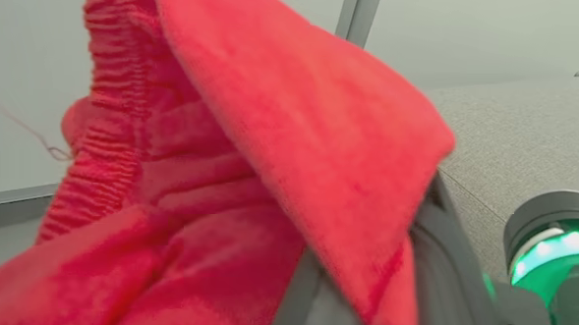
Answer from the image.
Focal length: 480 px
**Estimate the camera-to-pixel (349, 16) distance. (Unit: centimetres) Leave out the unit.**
80.8

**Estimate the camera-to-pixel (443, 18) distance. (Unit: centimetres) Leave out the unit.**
92.6

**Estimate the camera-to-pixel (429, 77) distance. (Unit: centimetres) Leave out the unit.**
101.4

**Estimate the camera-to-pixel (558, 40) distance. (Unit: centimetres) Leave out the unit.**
120.1

